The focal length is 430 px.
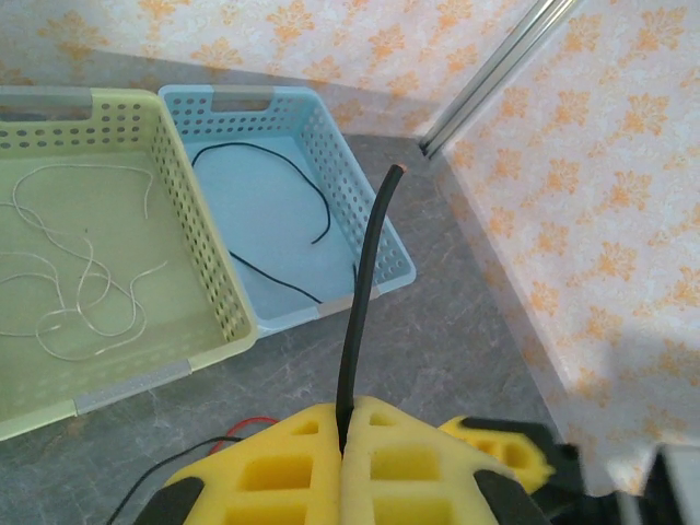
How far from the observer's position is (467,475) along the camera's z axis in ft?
0.202

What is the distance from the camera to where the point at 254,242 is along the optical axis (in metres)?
0.515

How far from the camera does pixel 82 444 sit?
1.157ft

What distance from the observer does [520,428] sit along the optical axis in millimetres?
186

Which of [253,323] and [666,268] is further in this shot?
[666,268]

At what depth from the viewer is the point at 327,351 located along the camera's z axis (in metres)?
0.494

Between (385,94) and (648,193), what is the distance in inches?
15.04

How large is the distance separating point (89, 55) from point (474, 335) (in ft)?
1.889

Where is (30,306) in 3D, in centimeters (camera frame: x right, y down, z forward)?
(-27.8, 3.8, 37.6)

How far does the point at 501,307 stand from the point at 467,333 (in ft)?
0.435

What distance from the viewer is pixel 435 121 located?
770 millimetres

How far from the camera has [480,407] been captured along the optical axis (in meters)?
0.555

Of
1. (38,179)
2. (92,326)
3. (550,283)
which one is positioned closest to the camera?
(92,326)

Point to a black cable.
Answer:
(366, 264)

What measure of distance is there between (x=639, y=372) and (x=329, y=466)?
64.6 cm

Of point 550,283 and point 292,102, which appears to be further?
point 550,283

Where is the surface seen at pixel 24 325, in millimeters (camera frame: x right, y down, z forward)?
(-276, 53, 368)

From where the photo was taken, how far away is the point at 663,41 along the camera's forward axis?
1.654ft
